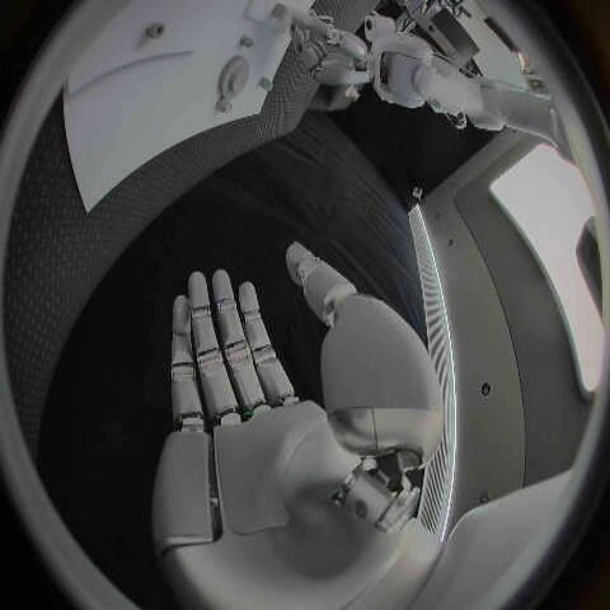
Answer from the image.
Prompt: Report the depth value at point [356, 164]. Give it in cm. Just the number.
Response: 162

Prompt: If I'm looking through this camera, how far away is point [414, 261]? Give it in cm. Just the number.
Response: 174

Prompt: Looking at this photo, what's the depth of point [337, 183]? Give it in cm. Just the number.
Response: 124

Prompt: Depth reading at point [181, 172]? Give it in cm. Just the number.
Response: 22

Prompt: Checking: how far is point [432, 281] from my camera right now? Give it in cm. Just the number.
Response: 157

Prompt: Calculate the distance from point [432, 281] to point [412, 195]. Give it in cm. Just the number.
Response: 134

